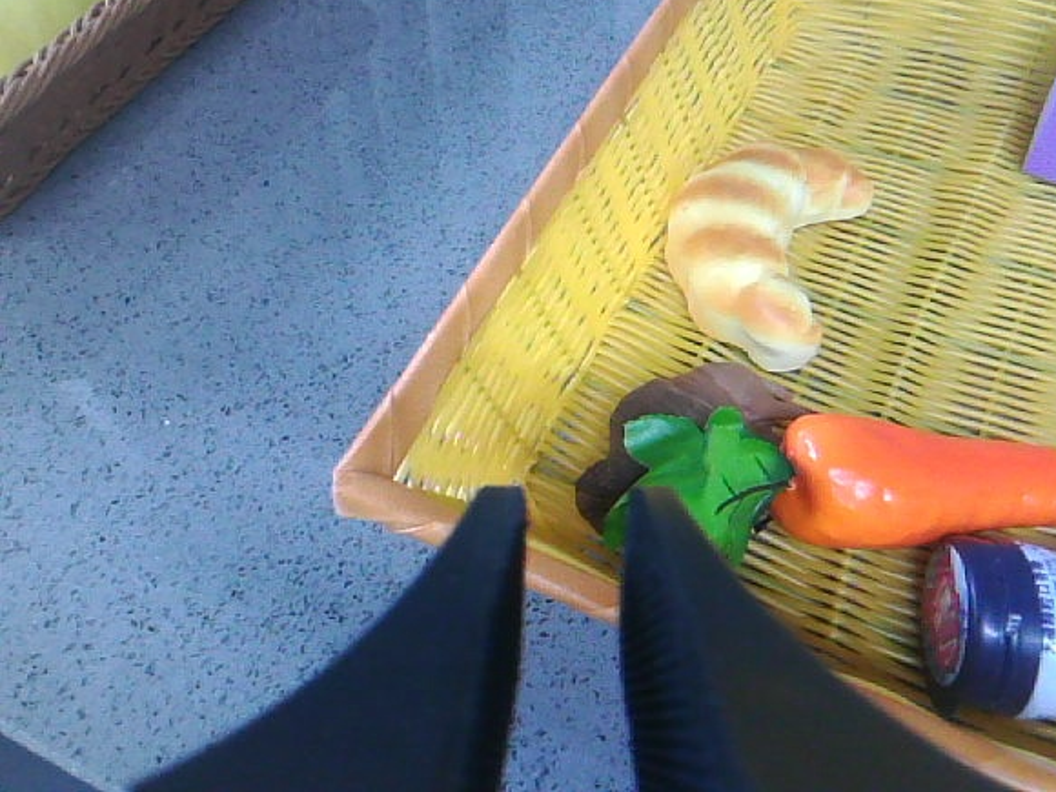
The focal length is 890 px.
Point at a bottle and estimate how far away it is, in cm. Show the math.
Pixel: (1036, 632)
Edges: (1039, 717), (1048, 550)
Size in pixels = √((1048 - 1039)² + (717 - 550)²) = 167 px
Physical size ≈ 4.5 cm
Depth = focal length · physical size / size in pixels = 890 · 4.5 / 167 = 24.0 cm
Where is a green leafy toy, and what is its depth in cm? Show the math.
Pixel: (723, 472)
Edges: (649, 416), (765, 510)
Size in pixels = √((765 - 649)² + (510 - 416)²) = 149 px
Physical size ≈ 4.5 cm
Depth = focal length · physical size / size in pixels = 890 · 4.5 / 149 = 26.9 cm
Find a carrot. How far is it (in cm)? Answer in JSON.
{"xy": [874, 483], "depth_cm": 26.3}
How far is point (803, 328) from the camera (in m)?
0.33
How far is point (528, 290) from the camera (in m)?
0.30
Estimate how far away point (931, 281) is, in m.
0.37
